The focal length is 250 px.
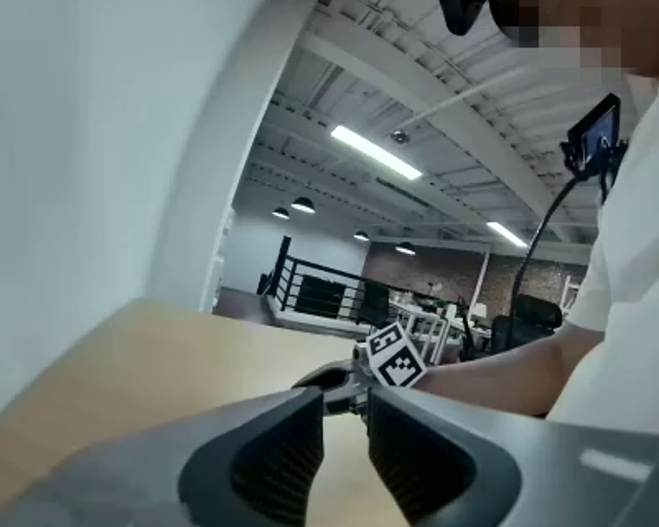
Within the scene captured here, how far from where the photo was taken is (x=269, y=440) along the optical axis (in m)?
0.070

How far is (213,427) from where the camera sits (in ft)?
0.223

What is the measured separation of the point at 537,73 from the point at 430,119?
39.43 inches

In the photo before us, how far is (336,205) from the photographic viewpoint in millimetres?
4536

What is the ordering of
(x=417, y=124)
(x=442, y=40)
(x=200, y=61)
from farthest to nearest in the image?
(x=417, y=124), (x=442, y=40), (x=200, y=61)

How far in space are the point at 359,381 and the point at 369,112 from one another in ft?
10.044

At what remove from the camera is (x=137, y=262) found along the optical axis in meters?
0.789

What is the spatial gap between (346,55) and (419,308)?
126.56 inches

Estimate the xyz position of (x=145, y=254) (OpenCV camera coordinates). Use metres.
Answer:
(-0.729, -0.034, 0.863)

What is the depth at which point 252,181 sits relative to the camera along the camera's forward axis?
4.251 m

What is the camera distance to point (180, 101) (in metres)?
0.689

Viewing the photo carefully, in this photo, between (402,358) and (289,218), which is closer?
(402,358)

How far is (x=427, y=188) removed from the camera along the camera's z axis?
387.6 centimetres

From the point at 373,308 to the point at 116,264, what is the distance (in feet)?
9.758

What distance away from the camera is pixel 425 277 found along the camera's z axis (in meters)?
4.307

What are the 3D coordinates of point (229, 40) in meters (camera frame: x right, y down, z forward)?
(-0.464, -1.025, 0.869)

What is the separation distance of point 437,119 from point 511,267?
123.57 inches

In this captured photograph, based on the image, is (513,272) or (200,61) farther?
(513,272)

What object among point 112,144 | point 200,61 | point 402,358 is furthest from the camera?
point 200,61

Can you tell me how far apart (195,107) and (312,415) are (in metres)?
1.200

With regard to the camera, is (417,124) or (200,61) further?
(417,124)

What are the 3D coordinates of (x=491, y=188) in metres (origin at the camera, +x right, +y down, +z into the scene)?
(2.443, -1.128, 3.263)

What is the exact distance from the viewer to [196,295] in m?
1.160
